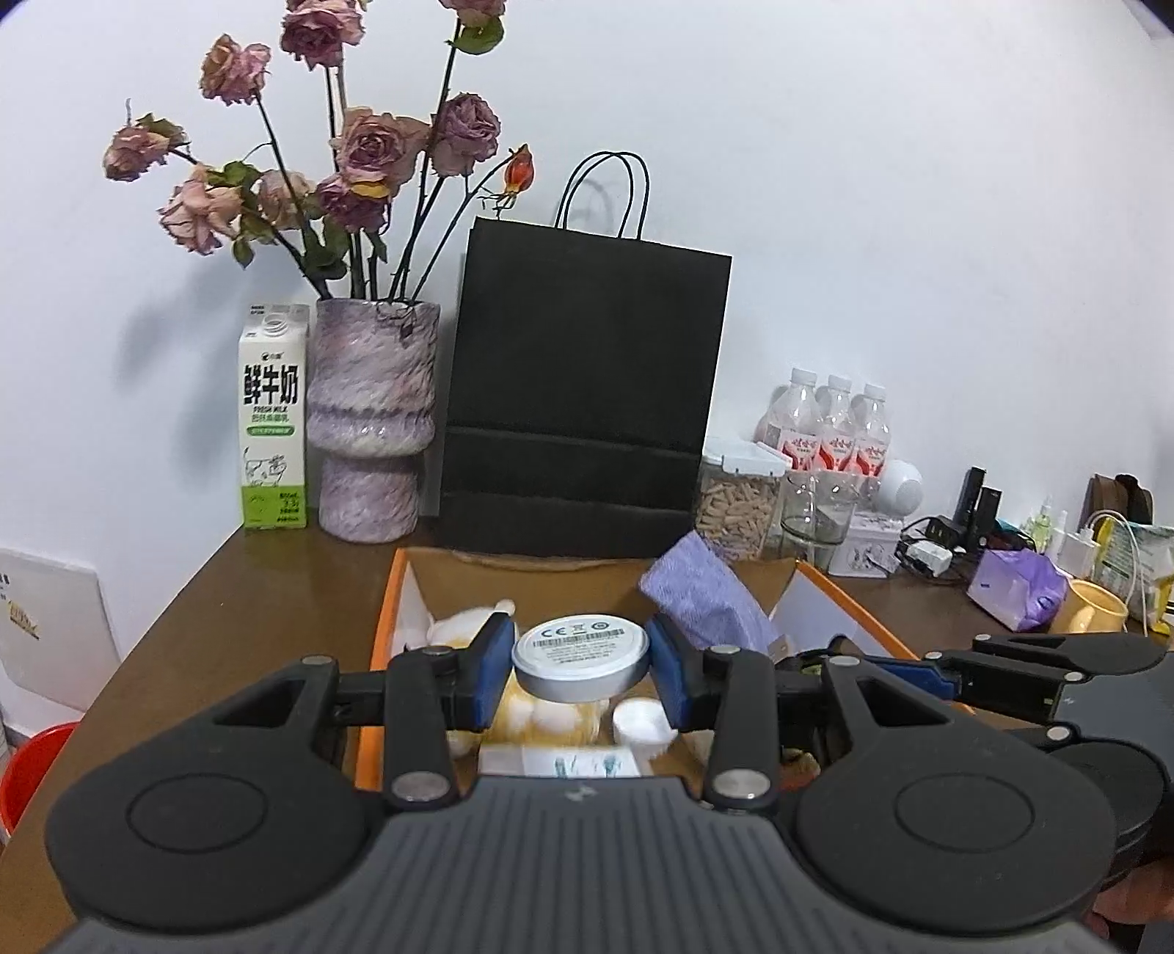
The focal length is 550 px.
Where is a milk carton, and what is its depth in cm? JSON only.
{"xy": [271, 379], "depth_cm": 47.5}
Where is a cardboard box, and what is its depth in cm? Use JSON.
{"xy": [434, 584], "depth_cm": 38.6}
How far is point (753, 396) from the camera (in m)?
0.664
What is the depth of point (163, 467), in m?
0.570
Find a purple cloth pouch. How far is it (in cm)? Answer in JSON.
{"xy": [1017, 588], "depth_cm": 49.4}
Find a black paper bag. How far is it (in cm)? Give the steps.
Pixel: (585, 359)
Endpoints: (451, 380), (707, 415)
Size in the image = √((707 − 451)² + (415 − 380)²) = 258 px
True size ≈ 25.0 cm
Distance from the camera = focal length × true size ÷ size in the image = 550 × 25.0 ÷ 258 = 53.3 cm
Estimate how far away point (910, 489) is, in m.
0.666
